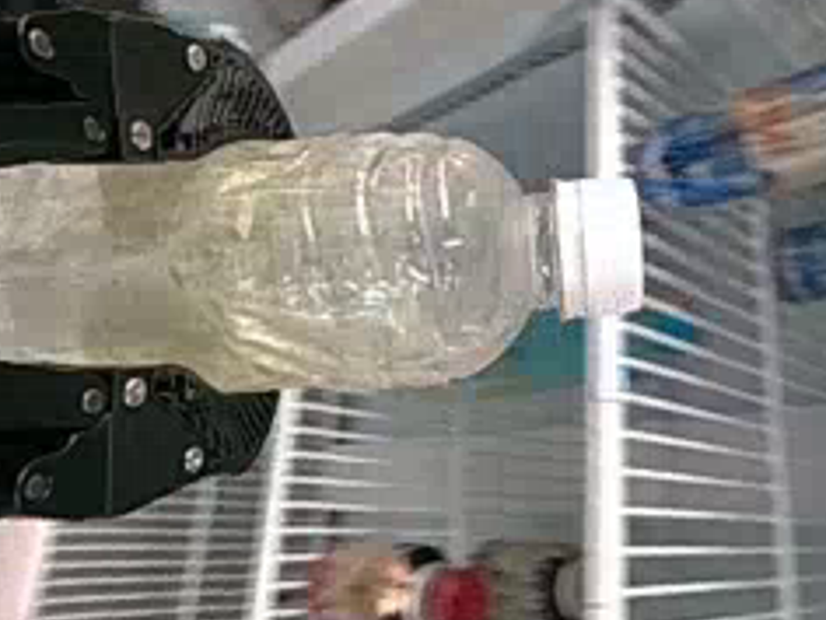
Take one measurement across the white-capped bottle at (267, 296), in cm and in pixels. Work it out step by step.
Actual size ≈ 4.9 cm
Endpoints: (264, 141), (270, 386)
Size in pixels = √((270 − 264)² + (386 − 141)²) = 245 px
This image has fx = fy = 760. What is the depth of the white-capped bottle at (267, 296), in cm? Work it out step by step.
Depth = focal length × actual size / size in pixels = 760 × 4.9 / 245 = 15.2 cm
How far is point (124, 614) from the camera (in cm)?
83.0
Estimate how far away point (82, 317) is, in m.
0.143
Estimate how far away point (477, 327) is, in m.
0.150
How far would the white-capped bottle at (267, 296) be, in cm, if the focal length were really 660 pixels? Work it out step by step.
Depth = focal length × actual size / size in pixels = 660 × 4.9 / 245 = 13.2 cm
